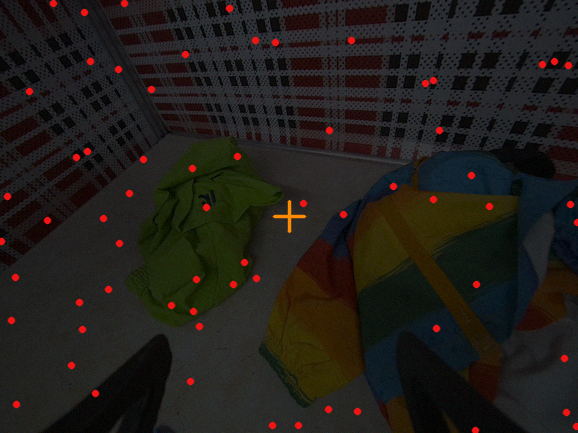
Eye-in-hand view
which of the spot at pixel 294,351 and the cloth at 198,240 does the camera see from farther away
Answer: the cloth at 198,240
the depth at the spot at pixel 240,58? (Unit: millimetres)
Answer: ~542 mm
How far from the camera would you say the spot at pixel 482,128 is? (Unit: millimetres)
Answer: ~450 mm
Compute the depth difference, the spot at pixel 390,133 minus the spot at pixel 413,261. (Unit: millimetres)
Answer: ~259 mm
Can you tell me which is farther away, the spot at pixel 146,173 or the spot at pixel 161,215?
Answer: the spot at pixel 146,173
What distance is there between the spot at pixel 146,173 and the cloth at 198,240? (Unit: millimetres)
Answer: ~398 mm
